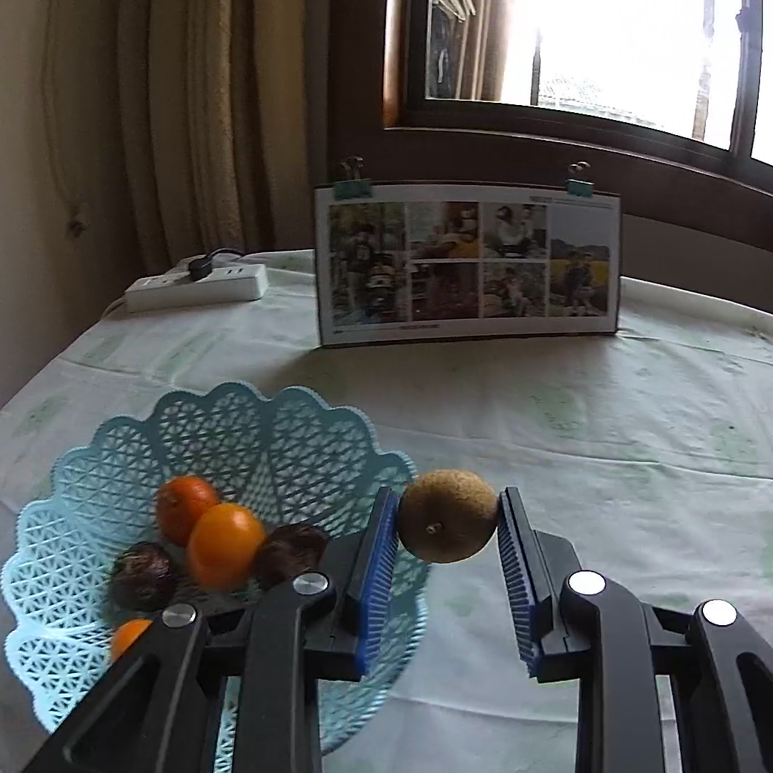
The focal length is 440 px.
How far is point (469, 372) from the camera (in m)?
0.36
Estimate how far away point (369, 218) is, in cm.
35.4
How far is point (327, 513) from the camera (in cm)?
22.1
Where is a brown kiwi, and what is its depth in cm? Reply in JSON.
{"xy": [448, 515], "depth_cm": 11.0}
